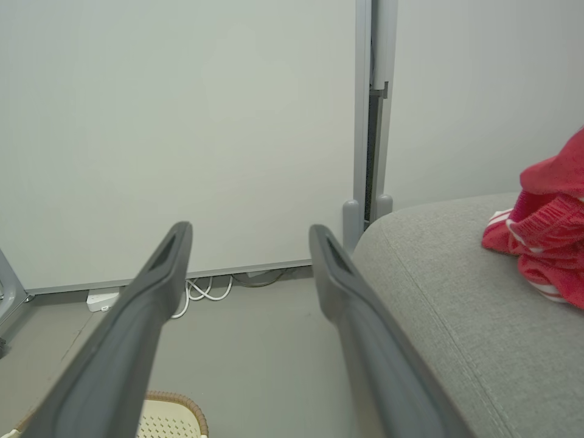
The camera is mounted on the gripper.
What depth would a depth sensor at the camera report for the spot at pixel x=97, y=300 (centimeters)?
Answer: That's 78.0 cm.
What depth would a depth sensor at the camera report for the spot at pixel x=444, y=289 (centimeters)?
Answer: That's 31.5 cm.
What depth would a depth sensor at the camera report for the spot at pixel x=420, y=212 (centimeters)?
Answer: That's 45.5 cm.
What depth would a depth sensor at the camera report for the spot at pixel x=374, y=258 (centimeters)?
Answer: That's 42.5 cm.
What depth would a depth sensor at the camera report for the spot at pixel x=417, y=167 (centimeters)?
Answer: That's 73.8 cm.
